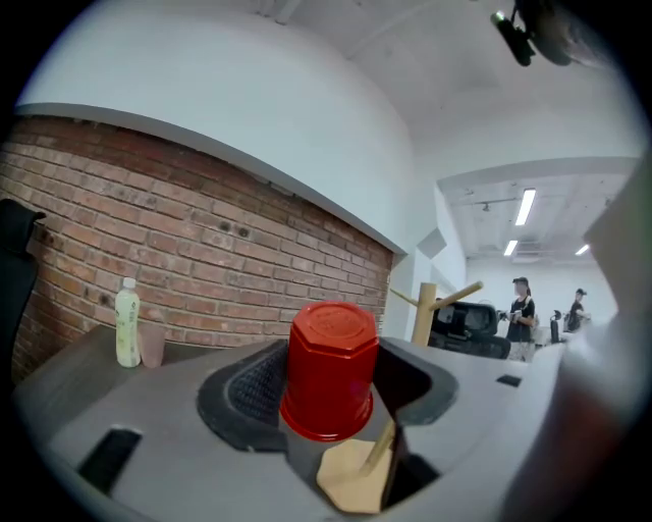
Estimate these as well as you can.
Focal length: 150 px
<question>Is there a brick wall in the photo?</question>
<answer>Yes, on the left.</answer>
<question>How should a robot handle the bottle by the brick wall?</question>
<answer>Grip it gently around the middle and keep it upright so it doesn't tip over or get squashed.</answer>
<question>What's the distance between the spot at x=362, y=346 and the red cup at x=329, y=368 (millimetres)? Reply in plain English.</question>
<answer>distance from the spot at x=362, y=346 to the red cup at x=329, y=368 is roughly 23mm</answer>
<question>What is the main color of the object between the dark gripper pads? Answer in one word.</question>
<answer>Red</answer>
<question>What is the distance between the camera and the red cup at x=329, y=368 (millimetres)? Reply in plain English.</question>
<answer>In this image, the depth of the red cup at x=329, y=368 is roughly 77mm.</answer>
